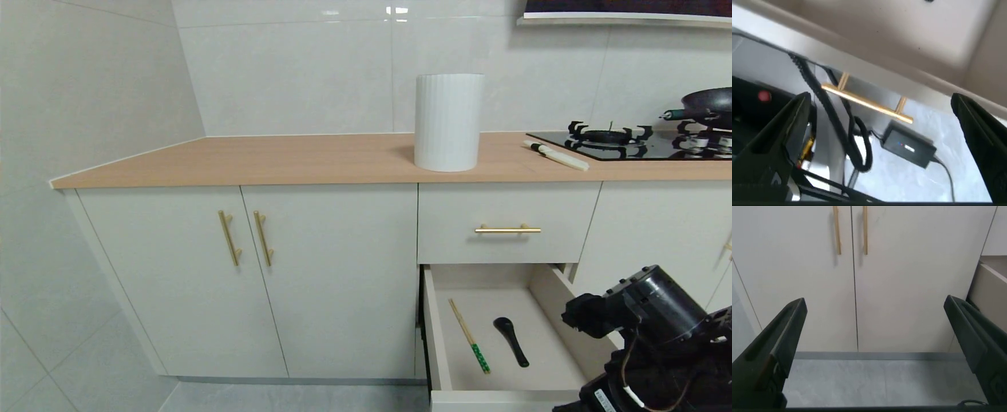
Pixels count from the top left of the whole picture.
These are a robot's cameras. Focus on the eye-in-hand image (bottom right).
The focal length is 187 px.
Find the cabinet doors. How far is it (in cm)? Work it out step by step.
Location: (849, 262)
Edges: (741, 280), (853, 275)
Span in pixels = √((853 − 741)² + (280 − 275)²) = 112 px
True span ≈ 39.4 cm
Depth = focal length × true span ÷ span in pixels = 187 × 39.4 ÷ 112 = 65.8 cm
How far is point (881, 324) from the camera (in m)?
0.776
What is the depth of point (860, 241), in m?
0.576
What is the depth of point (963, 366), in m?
0.920
